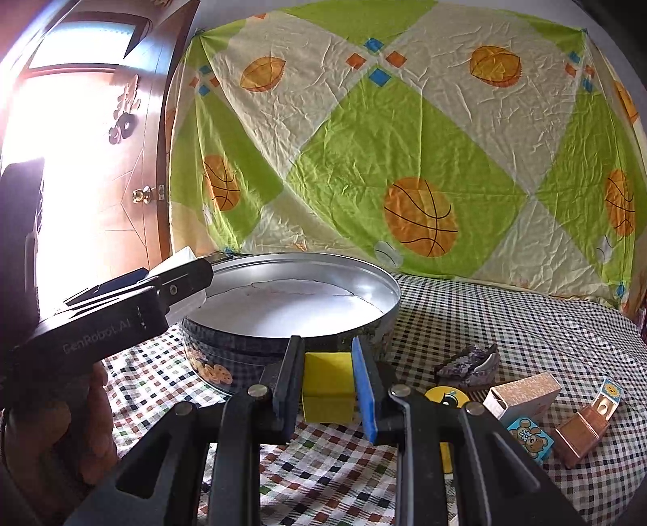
The real-world distance between the surface at (428, 361) and the surface at (294, 387) is approximately 8.5 in.
Of the two, the surface at (428, 119) and the surface at (221, 448), the one nearest the camera is the surface at (221, 448).
Of the surface at (428, 361) and the surface at (294, 387), the lower depth value goes to the surface at (294, 387).
The surface at (301, 441) lies at roughly 6.0 in from the camera.
